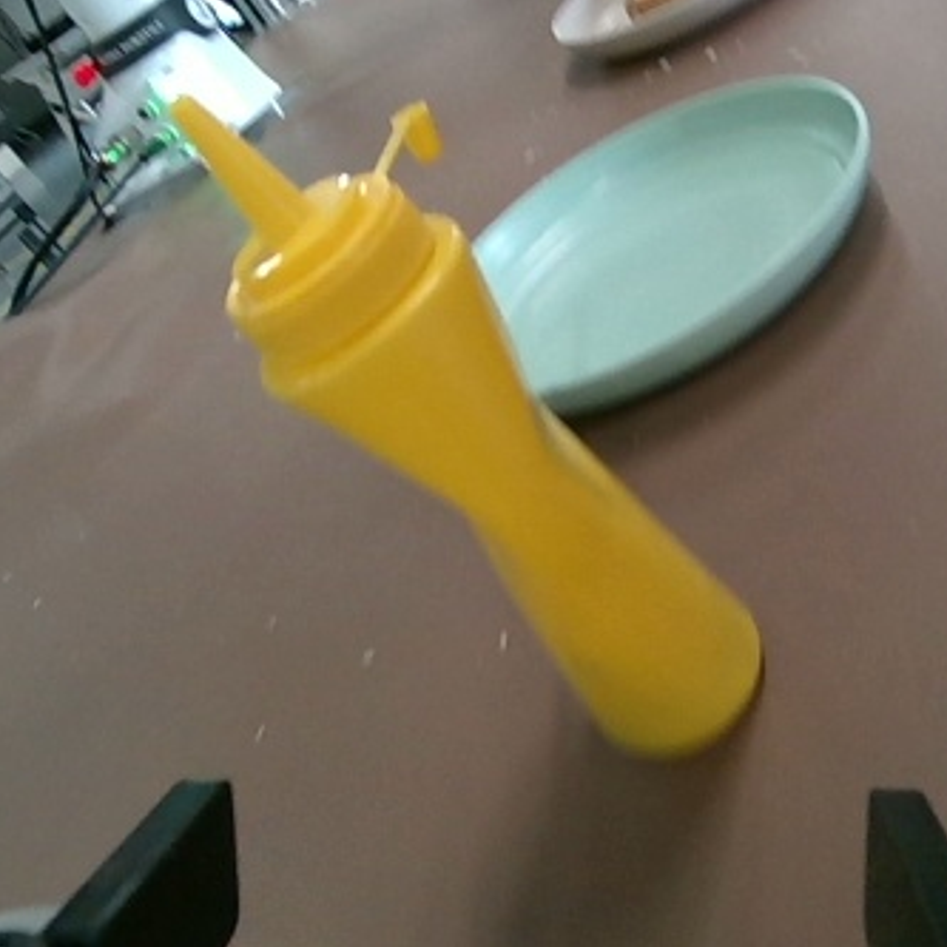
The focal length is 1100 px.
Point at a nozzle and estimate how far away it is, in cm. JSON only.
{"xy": [274, 206], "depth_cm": 20.0}
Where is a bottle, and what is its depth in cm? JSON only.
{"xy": [362, 305], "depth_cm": 20.0}
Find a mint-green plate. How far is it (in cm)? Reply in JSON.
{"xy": [672, 237], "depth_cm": 46.0}
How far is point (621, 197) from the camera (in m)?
0.509
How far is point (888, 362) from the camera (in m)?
0.334
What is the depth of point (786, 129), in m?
0.464
